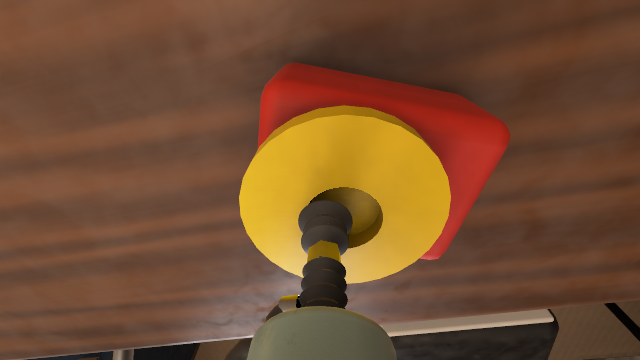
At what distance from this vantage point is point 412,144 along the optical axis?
0.105 meters

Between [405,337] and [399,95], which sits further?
[405,337]

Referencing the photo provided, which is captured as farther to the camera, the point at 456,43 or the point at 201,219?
the point at 201,219

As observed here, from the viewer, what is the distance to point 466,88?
0.186m

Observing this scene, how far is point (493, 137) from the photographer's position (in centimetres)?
13.2

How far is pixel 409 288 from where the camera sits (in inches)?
11.67

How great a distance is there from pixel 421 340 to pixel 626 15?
28.78 inches

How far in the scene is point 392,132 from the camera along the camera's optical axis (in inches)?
4.06

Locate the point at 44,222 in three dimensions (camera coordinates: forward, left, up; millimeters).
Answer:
(264, 269, -41)

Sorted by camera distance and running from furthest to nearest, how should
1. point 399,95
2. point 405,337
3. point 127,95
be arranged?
point 405,337 > point 127,95 > point 399,95

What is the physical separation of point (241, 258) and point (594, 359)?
2.648 m

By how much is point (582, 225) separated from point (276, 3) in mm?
312

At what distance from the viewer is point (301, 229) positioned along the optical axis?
125 mm

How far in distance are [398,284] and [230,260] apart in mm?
181

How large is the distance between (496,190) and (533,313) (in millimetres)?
632

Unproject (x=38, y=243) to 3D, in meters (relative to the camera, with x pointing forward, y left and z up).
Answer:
(0.280, 0.291, -0.066)

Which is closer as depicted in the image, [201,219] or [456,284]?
[201,219]

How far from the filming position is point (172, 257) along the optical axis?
0.931 ft

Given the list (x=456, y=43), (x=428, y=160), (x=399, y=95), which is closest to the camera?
(x=428, y=160)

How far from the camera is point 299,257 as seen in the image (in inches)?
5.45

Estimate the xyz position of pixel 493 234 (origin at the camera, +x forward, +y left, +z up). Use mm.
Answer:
(253, -162, -51)

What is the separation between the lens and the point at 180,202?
24.6 centimetres

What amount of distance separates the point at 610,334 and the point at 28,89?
2641mm
